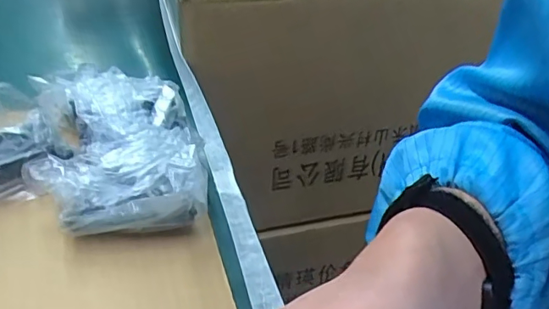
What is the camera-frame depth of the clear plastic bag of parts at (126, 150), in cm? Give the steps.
Edge pixels: (22, 167), (206, 168)
Physical size across the view: about 11.8 cm
Size in pixels = sqrt((206 - 22)^2 + (168 - 167)^2) = 184 px
Focal length: about 520 px
Depth = focal length * physical size / size in pixels = 520 * 11.8 / 184 = 33.3 cm
